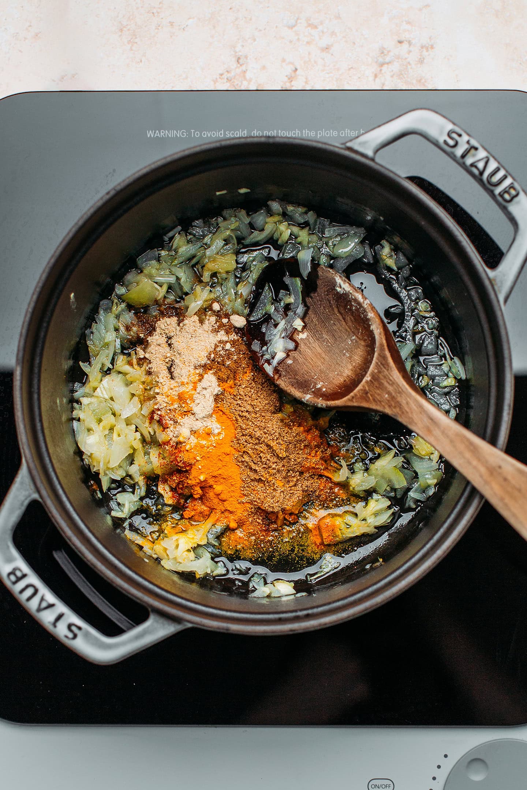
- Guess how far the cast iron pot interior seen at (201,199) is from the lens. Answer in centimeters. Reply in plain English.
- Along the camera's viewing axis, the cast iron pot interior seen at (201,199) is 36.1 centimeters out.
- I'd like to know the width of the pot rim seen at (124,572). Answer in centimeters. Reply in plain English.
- The true width of the pot rim seen at (124,572) is 23.2 centimeters.
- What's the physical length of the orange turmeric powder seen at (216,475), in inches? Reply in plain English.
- Taking its longest dimension, the orange turmeric powder seen at (216,475) measures about 2.3 inches.
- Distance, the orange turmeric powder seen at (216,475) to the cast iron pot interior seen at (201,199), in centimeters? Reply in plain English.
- The orange turmeric powder seen at (216,475) and the cast iron pot interior seen at (201,199) sit about 14.8 centimeters from each other.
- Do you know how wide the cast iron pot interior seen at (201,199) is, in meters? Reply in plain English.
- Edge to edge, the cast iron pot interior seen at (201,199) spans 0.246 meters.
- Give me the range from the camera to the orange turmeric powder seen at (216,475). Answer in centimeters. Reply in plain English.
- From the viewpoint of this photo, the orange turmeric powder seen at (216,475) is 35.2 centimeters away.
